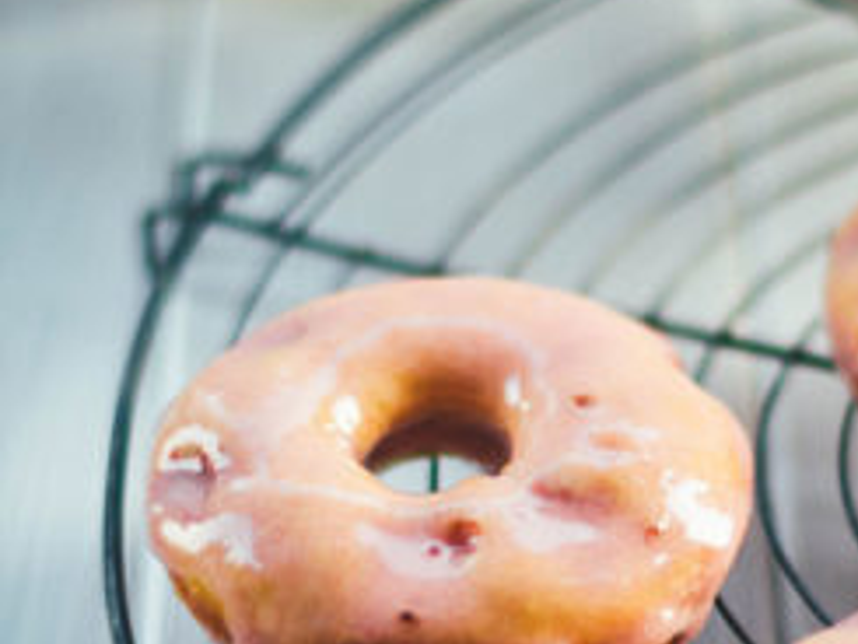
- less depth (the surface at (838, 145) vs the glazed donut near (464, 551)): glazed donut near (464, 551)
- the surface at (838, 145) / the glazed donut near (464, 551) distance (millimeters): 151
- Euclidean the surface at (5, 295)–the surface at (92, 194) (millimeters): 29
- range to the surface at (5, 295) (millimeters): 477
